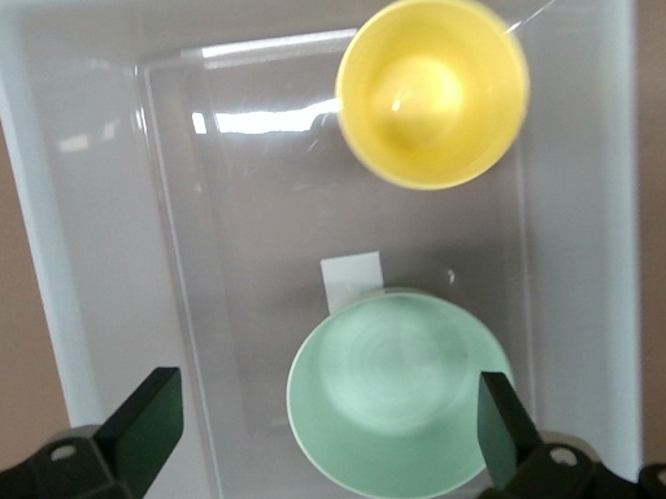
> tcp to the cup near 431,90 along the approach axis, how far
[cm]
roughly 13.2 centimetres
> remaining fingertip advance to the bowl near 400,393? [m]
roughly 0.144 metres
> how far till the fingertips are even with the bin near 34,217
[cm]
roughly 4.3 centimetres
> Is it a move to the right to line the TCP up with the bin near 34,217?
no
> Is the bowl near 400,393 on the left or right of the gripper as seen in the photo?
right
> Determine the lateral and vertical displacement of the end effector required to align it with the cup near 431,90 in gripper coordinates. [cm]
4.9 centimetres to the right, 11.9 centimetres up
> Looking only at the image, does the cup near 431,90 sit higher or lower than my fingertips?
higher
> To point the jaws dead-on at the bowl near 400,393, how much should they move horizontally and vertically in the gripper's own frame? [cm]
3.3 centimetres to the right, 6.5 centimetres down
